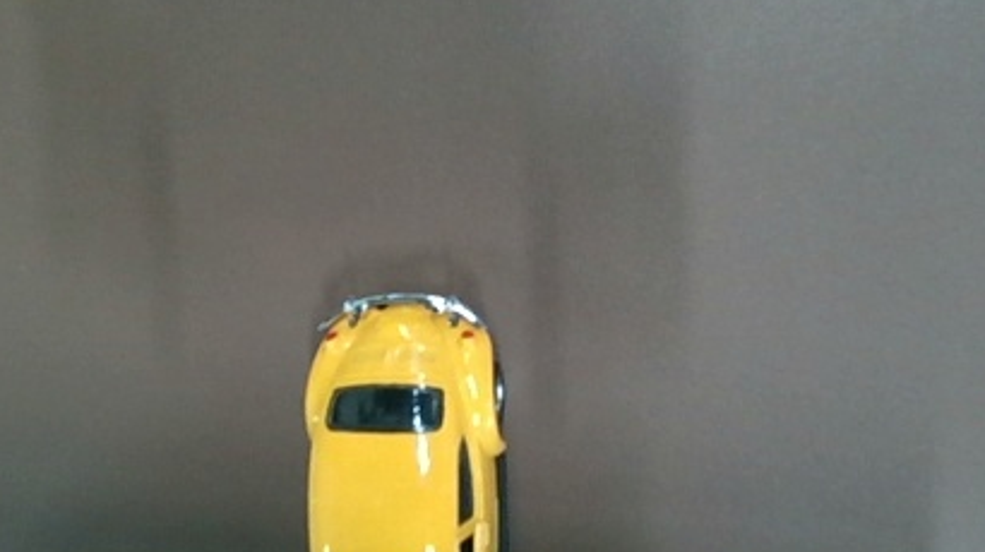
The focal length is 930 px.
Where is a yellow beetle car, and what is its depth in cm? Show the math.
Position in the image: (404, 387)
Opposite edges: (308, 518), (502, 512)
Size in pixels = √((502 - 308)² + (518 - 512)²) = 194 px
Actual size ≈ 4.6 cm
Distance = focal length · actual size / size in pixels = 930 · 4.6 / 194 = 22.1 cm
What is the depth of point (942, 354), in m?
0.206
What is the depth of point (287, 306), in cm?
23.8
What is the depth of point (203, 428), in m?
0.248
